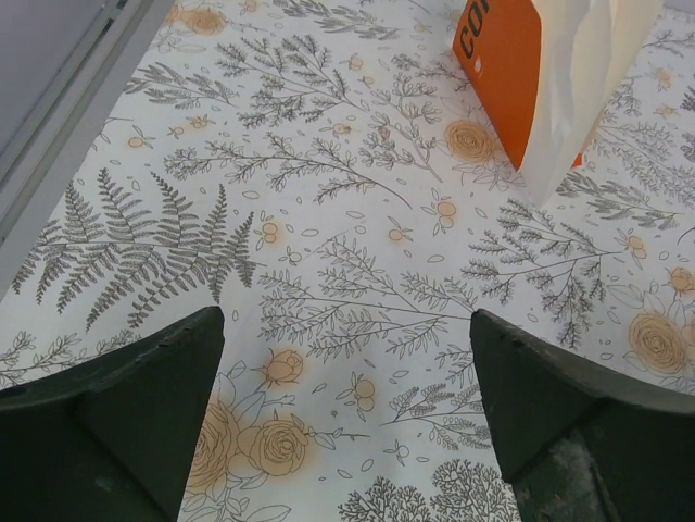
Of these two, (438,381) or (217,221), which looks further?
(217,221)

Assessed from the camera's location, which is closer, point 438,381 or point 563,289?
point 438,381

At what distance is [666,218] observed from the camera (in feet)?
1.016

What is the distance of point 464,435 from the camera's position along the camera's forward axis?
22.6 centimetres

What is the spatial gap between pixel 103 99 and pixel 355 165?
0.588 feet

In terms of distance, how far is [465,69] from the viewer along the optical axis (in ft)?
1.115

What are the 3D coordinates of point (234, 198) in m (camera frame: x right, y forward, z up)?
(-0.072, 0.264, 0.041)

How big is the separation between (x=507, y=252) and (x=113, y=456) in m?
0.250

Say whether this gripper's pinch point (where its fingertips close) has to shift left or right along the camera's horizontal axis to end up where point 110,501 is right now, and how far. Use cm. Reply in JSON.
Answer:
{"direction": "left", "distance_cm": 4.4}

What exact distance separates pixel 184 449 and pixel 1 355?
16.0 centimetres

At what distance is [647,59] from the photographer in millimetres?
386

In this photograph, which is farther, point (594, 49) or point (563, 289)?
point (563, 289)

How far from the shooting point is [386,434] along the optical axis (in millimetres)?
220

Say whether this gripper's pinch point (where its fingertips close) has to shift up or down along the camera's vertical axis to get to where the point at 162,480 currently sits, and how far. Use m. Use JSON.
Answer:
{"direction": "down", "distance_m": 0.033}

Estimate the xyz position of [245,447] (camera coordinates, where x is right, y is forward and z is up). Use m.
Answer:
(-0.051, 0.208, -0.090)

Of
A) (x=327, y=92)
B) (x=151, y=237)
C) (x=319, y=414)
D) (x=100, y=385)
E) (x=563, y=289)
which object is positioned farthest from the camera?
(x=327, y=92)

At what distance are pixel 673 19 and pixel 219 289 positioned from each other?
50.7 cm

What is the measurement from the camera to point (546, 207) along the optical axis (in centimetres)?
29.8

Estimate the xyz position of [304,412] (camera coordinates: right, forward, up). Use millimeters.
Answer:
(-23, 219, -76)

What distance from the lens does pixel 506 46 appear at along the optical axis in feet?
0.935

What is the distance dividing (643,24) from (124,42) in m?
0.350

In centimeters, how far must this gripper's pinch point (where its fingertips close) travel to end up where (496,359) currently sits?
5.3

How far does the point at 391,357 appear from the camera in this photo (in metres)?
0.237

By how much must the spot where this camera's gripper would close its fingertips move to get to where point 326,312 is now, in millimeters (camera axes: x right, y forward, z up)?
(-11, 94, -8)

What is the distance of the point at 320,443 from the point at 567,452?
0.153m

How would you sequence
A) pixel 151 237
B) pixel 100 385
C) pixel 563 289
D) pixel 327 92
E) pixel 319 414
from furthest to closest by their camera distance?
pixel 327 92 > pixel 563 289 > pixel 151 237 > pixel 319 414 > pixel 100 385

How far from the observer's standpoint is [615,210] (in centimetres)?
30.6
